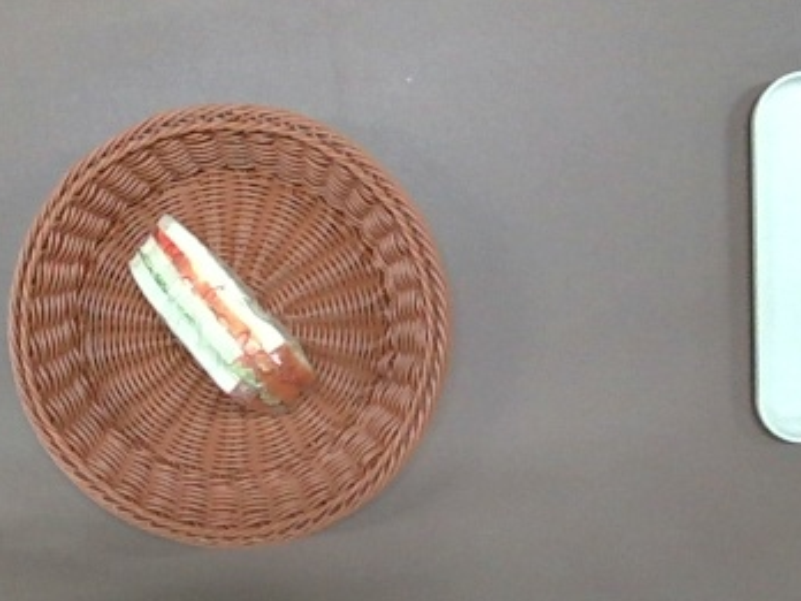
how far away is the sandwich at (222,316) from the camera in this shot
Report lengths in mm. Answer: That's 541 mm.
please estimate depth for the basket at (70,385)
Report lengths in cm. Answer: I'd say 62.4 cm.
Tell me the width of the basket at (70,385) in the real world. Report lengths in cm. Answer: Roughly 29.1 cm.
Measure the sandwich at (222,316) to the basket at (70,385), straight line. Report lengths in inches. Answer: ~5.8 in
